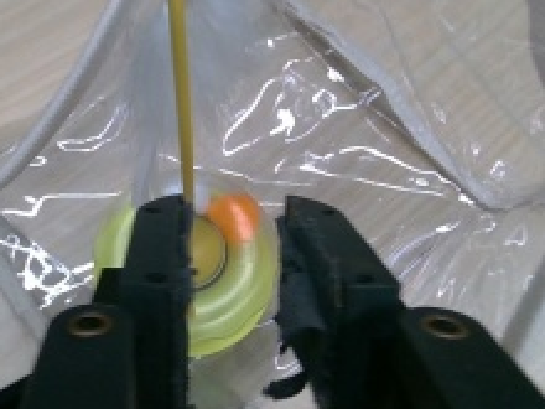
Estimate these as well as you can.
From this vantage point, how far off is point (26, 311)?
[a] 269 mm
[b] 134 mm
a

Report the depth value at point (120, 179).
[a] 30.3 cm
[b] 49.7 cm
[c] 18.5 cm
a

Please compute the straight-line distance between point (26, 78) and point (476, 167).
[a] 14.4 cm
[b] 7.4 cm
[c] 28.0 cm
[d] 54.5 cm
c

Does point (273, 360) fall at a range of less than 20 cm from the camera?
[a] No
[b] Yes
a

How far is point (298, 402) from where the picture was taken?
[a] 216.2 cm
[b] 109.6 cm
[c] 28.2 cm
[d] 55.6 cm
c

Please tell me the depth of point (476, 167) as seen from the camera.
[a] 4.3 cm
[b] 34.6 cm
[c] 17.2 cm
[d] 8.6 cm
b

